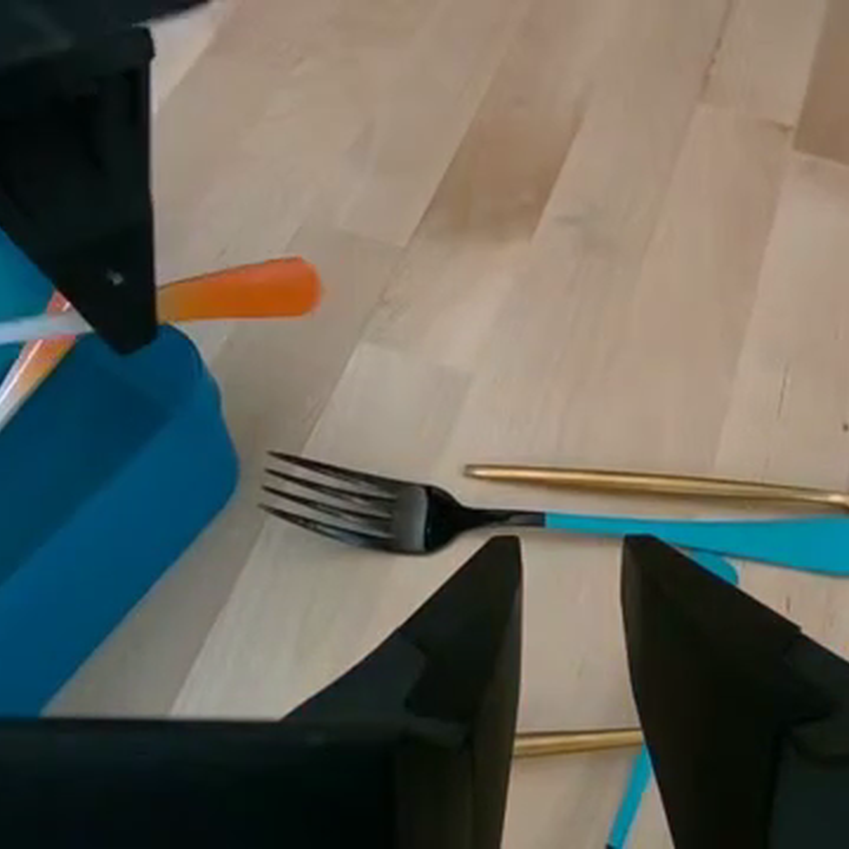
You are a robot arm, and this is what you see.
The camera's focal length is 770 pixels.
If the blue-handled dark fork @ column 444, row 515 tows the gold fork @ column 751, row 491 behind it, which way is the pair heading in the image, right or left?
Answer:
Left.
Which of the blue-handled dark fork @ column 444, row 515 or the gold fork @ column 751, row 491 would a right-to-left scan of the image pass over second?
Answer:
The blue-handled dark fork.
